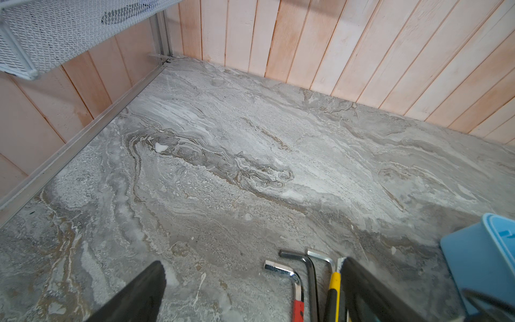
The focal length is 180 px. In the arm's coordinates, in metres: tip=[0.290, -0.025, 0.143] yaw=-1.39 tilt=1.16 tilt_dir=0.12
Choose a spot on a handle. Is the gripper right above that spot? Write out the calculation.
Handle: pixel (297, 304)
Spot straight below the gripper: (231, 299)
Offset right in the picture: about 0.072 m
Offset up in the picture: about -0.004 m
Picture right, in the arm's axes = (cos(yaw), sin(yaw)) = (cos(-1.39), sin(-1.39)) = (0.180, -0.984)
Picture up, in the arm's axes = (-sin(yaw), cos(yaw)) = (0.984, 0.180)
Move = offset right * picture right + offset up * picture up = 0.072 * (0.180, -0.984) + (-0.004) * (0.984, 0.180) = (0.009, -0.072) m
New position = tip + move = (0.290, -0.025) + (0.009, -0.072) = (0.299, -0.097) m
Length of the move = sqrt(0.009^2 + (-0.072)^2) = 0.073 m
Lined up (within 0.02 m)? 0.073 >= 0.02, so no
